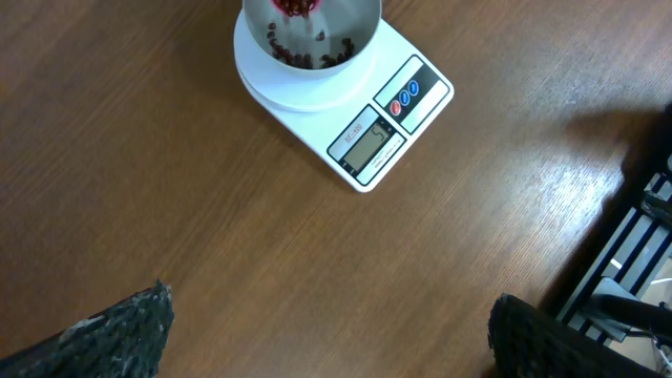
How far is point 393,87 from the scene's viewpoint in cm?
35.5

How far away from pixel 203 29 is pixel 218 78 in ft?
0.19

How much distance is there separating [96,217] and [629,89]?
0.61m

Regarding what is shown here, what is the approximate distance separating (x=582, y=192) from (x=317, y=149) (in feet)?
0.97

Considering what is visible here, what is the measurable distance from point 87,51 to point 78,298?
264 mm

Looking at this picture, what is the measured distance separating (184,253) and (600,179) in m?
0.46

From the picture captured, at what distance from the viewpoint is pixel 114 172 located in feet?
1.18

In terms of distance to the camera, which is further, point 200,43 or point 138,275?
point 200,43

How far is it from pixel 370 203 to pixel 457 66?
0.18 metres

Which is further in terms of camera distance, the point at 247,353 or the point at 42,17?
the point at 42,17

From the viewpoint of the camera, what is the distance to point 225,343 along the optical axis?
1.139ft

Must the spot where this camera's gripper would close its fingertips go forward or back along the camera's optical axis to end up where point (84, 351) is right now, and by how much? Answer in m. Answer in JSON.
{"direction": "back", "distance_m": 0.032}

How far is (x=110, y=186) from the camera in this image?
0.36 metres

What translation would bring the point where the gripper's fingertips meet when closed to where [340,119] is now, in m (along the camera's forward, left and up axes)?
(0.252, -0.006, 0.105)

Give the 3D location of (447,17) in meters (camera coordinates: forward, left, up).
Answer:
(0.386, -0.127, 0.196)

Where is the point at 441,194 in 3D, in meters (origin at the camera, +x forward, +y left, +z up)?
(0.368, -0.114, -0.006)

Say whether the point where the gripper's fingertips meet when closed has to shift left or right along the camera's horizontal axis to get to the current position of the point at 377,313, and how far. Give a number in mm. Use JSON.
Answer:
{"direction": "right", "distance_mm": 44}

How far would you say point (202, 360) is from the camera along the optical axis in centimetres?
34.5

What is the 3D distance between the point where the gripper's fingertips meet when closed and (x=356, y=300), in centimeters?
27.4

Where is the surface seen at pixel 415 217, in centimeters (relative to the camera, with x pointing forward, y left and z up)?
(36.5, -8.4, -3.0)

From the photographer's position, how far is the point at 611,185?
375 mm

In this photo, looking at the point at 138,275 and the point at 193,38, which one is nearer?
the point at 138,275

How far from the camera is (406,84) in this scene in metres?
0.36

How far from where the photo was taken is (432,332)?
35.5 cm

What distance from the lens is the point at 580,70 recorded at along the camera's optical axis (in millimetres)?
386
